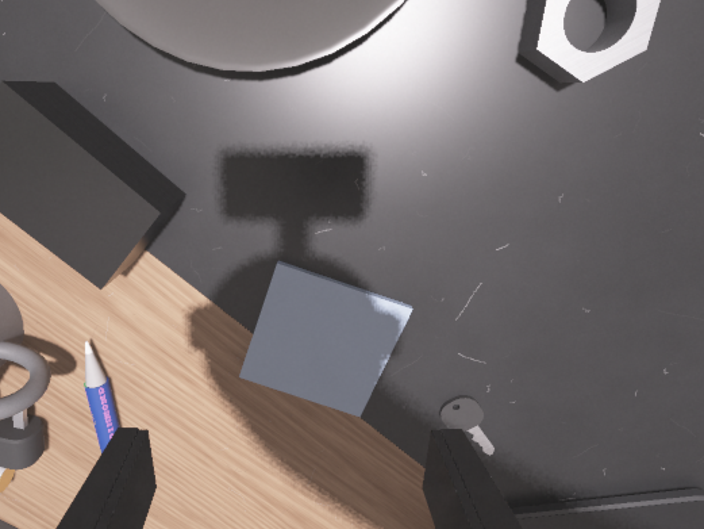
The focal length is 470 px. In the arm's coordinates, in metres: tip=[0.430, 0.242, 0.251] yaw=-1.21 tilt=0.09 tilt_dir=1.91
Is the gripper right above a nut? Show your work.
Nut: pixel (618, 33)
Going straight down, the gripper lands at: (318, 234)
Gap right in the image ≈ 0.110 m
Gap up in the image ≈ 0.086 m
Image right, in the arm's axes = (cos(yaw), sin(yaw)) = (cos(-1.21), sin(-1.21)) = (0.353, -0.936)
Image up, in the arm's axes = (-sin(yaw), cos(yaw)) = (0.936, 0.353)
Move = gap right × image right + gap up × image up = 0.110 × (0.353, -0.936) + 0.086 × (0.936, 0.353) = (0.119, -0.073) m
Target = tip + move = (0.430, 0.242) + (0.119, -0.073) = (0.549, 0.169) m
Length of the move = √(0.119² + (-0.073)²) = 0.140 m
Lined up (within 0.02 m)? 0.140 ≥ 0.02, so no
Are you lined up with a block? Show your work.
Block: pixel (66, 179)
Going straight down, the gripper lands at: (318, 234)
Gap right in the image ≈ -0.104 m
Gap up in the image ≈ 0.032 m
Image right, in the arm's axes = (cos(yaw), sin(yaw)) = (cos(-1.21), sin(-1.21)) = (0.353, -0.936)
Image up, in the arm's axes = (-sin(yaw), cos(yaw)) = (0.936, 0.353)
Move = gap right × image right + gap up × image up = -0.104 × (0.353, -0.936) + 0.032 × (0.936, 0.353) = (-0.007, 0.109) m
Target = tip + move = (0.430, 0.242) + (-0.007, 0.109) = (0.423, 0.351) m
Length of the move = √((-0.007)² + 0.109²) = 0.109 m
Lined up (within 0.02 m)? 0.109 ≥ 0.02, so no
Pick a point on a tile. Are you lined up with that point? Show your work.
Tile: pixel (323, 338)
Going straight down, the gripper lands at: (318, 234)
Gap right in the image ≈ 0.004 m
Gap up in the image ≈ -0.056 m
Image right, in the arm's axes = (cos(yaw), sin(yaw)) = (cos(-1.21), sin(-1.21)) = (0.353, -0.936)
Image up, in the arm's axes = (-sin(yaw), cos(yaw)) = (0.936, 0.353)
Move = gap right × image right + gap up × image up = 0.004 × (0.353, -0.936) + (-0.056) × (0.936, 0.353) = (-0.051, -0.024) m
Target = tip + move = (0.430, 0.242) + (-0.051, -0.024) = (0.379, 0.218) m
Length of the move = √((-0.051)² + (-0.024)²) = 0.056 m
Lined up (within 0.02 m)? 0.056 ≥ 0.02, so no
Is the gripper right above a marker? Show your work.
Marker: pixel (99, 399)
Going straight down, the gripper lands at: (318, 234)
Gap right in the image ≈ -0.123 m
Gap up in the image ≈ -0.099 m
Image right, in the arm's axes = (cos(yaw), sin(yaw)) = (cos(-1.21), sin(-1.21)) = (0.353, -0.936)
Image up, in the arm's axes = (-sin(yaw), cos(yaw)) = (0.936, 0.353)
Move = gap right × image right + gap up × image up = -0.123 × (0.353, -0.936) + (-0.099) × (0.936, 0.353) = (-0.136, 0.080) m
Target = tip + move = (0.430, 0.242) + (-0.136, 0.080) = (0.294, 0.322) m
Length of the move = √((-0.136)² + 0.080²) = 0.158 m
Lined up (within 0.02 m)? 0.158 ≥ 0.02, so no
